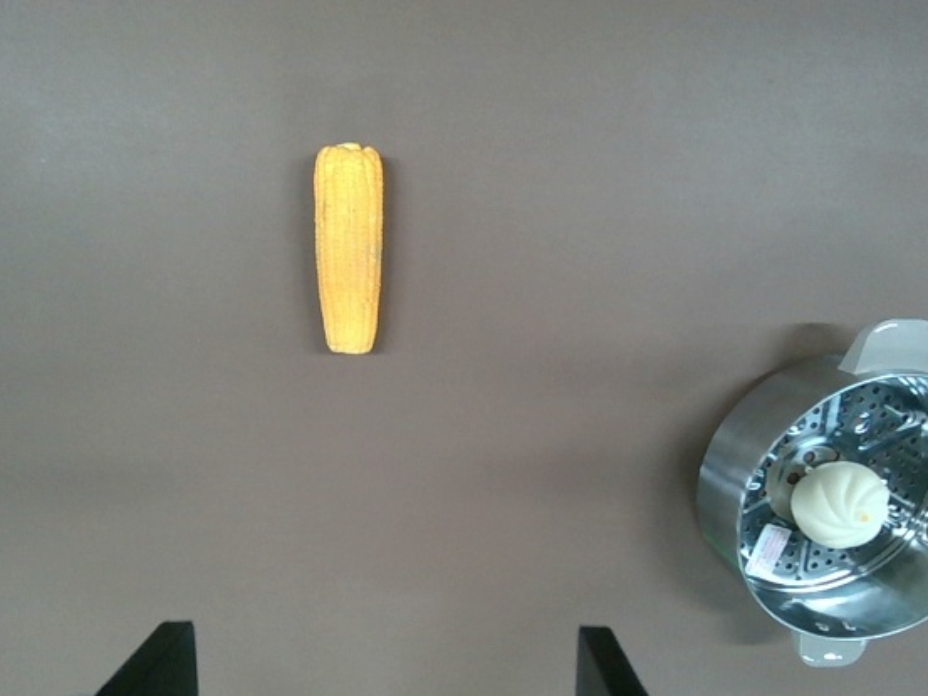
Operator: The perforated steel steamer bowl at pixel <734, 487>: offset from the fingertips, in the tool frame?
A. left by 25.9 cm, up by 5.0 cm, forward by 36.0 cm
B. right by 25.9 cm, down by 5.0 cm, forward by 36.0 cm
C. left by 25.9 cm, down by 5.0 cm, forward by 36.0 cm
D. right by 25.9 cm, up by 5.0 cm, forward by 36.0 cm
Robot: B.
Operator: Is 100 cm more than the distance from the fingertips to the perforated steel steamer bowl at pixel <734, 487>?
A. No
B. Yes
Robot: B.
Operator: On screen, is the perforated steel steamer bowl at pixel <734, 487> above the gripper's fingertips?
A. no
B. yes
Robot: B.
